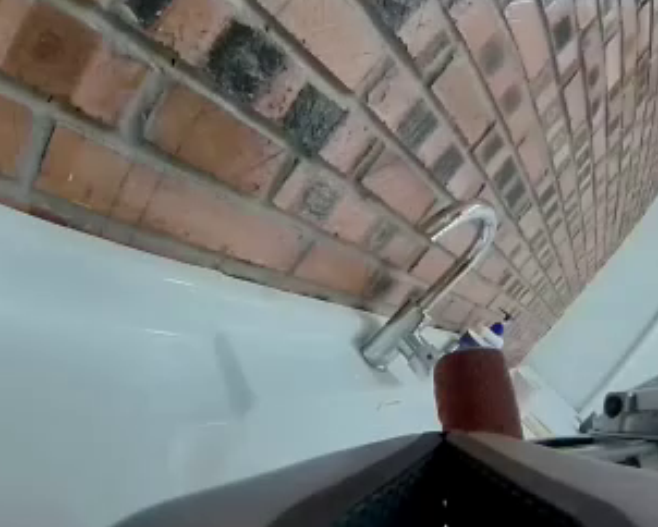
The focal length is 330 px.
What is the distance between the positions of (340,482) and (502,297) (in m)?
0.82

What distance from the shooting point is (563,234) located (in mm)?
733

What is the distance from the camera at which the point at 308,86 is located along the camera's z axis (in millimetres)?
259

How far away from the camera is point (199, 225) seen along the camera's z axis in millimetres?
295

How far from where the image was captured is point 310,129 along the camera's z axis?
28.5 cm

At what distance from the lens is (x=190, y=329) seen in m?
0.29

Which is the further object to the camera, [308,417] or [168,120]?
[308,417]

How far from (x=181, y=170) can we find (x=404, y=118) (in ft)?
0.69

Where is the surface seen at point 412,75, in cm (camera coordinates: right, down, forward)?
(7.0, -18.2, 28.6)

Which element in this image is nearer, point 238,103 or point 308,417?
point 238,103

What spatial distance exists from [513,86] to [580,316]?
1558 mm

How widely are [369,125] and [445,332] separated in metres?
0.54

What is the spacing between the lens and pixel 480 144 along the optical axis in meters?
0.38

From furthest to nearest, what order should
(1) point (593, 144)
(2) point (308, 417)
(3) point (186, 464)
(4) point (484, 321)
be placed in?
(4) point (484, 321) → (1) point (593, 144) → (2) point (308, 417) → (3) point (186, 464)

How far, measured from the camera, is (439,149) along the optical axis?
360mm

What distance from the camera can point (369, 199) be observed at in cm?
36.2

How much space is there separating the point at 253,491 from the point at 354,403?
0.33 m

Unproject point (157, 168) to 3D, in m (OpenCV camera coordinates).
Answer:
(-0.131, -0.071, 0.250)

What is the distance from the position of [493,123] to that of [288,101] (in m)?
0.27

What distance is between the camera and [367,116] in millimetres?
298

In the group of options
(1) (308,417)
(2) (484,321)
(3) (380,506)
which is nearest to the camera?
(3) (380,506)

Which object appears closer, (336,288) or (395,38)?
(395,38)

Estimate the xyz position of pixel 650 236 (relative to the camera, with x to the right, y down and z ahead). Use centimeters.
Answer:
(165.4, -17.6, 118.7)
